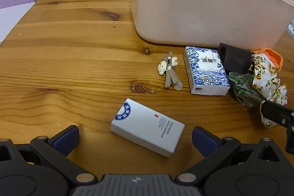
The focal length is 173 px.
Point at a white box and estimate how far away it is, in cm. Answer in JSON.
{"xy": [148, 127], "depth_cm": 14.6}
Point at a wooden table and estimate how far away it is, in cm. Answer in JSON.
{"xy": [55, 45], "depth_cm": 22.6}
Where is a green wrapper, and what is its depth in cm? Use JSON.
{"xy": [243, 85], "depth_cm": 16.9}
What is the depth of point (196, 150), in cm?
14.9
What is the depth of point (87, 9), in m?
0.298
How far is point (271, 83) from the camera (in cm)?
14.3
